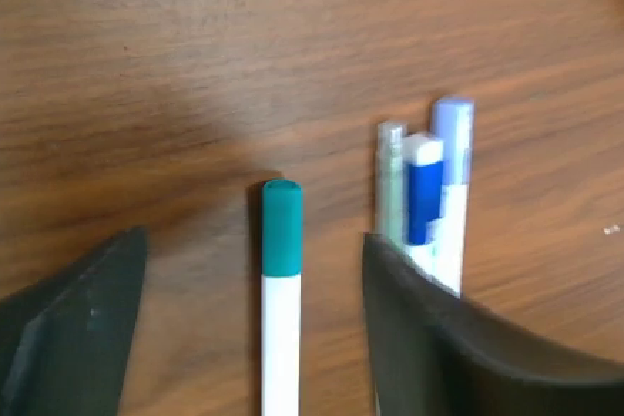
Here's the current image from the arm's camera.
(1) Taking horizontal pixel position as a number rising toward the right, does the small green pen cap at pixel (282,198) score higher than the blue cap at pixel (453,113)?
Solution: No
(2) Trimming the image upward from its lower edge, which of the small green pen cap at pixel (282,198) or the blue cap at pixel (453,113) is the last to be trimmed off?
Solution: The blue cap
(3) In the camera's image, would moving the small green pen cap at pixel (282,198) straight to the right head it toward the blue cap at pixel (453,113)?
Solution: Yes
